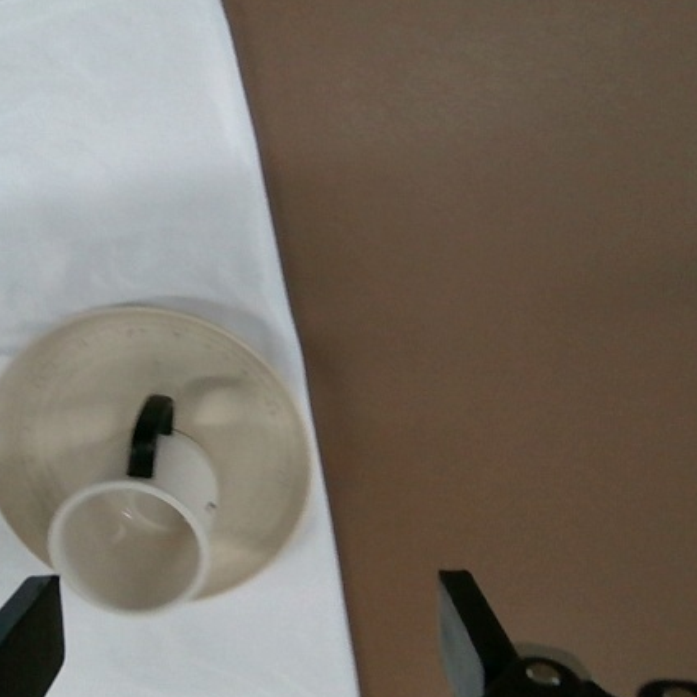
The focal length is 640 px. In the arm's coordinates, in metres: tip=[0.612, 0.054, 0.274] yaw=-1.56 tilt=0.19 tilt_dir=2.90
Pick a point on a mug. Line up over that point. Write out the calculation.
Mug: at (130, 543)
Going straight down, the gripper lands at: (293, 318)
Gap right in the picture ≈ -0.120 m
Gap up in the picture ≈ -0.164 m
Picture right, in the arm's axes = (cos(yaw), sin(yaw)) = (cos(-1.56), sin(-1.56)) = (0.011, -1.000)
Picture up, in the arm's axes = (-sin(yaw), cos(yaw)) = (1.000, 0.011)
Move = gap right · picture right + gap up · picture up = -0.120 · (0.011, -1.000) + (-0.164) · (1.000, 0.011) = (-0.165, 0.118) m
New position = tip + move = (0.612, 0.054) + (-0.165, 0.118) = (0.447, 0.172) m
Length of the move = √((-0.165)² + 0.118²) = 0.203 m
Lined up before the move (within 0.02 m)? 0.203 ≥ 0.02, so no
